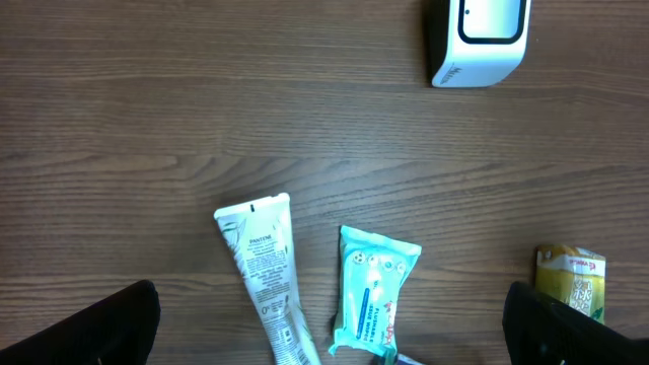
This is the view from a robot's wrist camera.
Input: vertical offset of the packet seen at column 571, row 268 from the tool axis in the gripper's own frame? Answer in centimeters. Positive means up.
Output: -15.5
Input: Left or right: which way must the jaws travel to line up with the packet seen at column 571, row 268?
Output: right
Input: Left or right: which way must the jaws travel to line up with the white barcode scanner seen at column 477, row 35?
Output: right
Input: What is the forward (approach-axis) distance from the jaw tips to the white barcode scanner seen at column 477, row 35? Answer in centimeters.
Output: 29.9
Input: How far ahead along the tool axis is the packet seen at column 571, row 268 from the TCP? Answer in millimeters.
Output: 194
